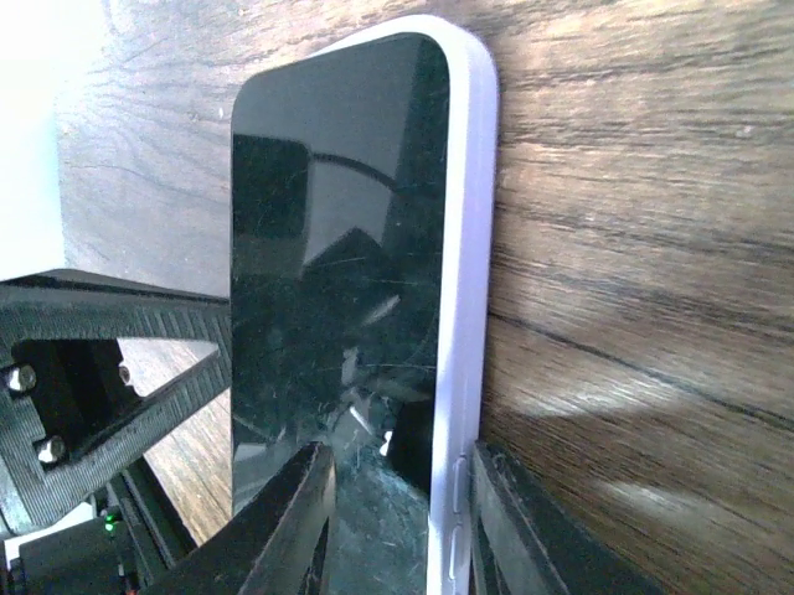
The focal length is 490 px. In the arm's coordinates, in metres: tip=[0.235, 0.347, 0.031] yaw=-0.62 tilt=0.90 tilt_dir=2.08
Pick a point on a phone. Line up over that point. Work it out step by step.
Phone: pixel (365, 141)
Spot straight below the gripper: (405, 470)
Error right in the image ~ -0.011 m
Error up in the image ~ 0.064 m
Image right, in the arm's axes = (cos(yaw), sin(yaw)) = (cos(-0.62), sin(-0.62)) = (0.814, -0.581)
Image up, in the arm's axes = (-sin(yaw), cos(yaw)) = (0.581, 0.814)
Move = error right * image right + error up * image up = -0.011 * (0.814, -0.581) + 0.064 * (0.581, 0.814) = (0.028, 0.058) m
Goal = tip + move = (0.235, 0.347) + (0.028, 0.058) = (0.263, 0.405) m
Length of the move = sqrt(0.028**2 + 0.058**2) = 0.064 m
Lined up already (within 0.02 m)? 0.064 >= 0.02, so no
